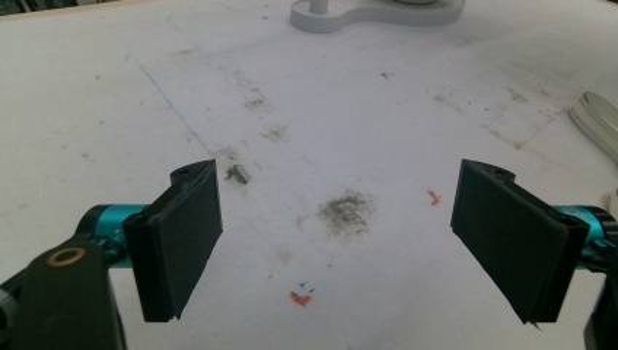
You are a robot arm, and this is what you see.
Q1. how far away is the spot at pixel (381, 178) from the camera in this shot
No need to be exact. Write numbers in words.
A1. Nineteen centimetres.

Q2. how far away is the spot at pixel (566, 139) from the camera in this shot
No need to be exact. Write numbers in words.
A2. Twenty-four centimetres.

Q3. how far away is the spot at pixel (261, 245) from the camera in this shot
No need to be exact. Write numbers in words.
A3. Sixteen centimetres.

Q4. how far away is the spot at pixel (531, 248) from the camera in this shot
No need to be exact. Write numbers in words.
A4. Seven centimetres.

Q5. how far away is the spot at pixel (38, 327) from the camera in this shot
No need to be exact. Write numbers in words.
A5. Five centimetres.

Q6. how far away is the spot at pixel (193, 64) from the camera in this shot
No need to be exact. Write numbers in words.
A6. Twenty-seven centimetres.

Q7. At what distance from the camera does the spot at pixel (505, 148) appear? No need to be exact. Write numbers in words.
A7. Twenty-two centimetres.

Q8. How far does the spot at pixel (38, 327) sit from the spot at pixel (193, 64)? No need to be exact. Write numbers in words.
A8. Twenty-five centimetres.

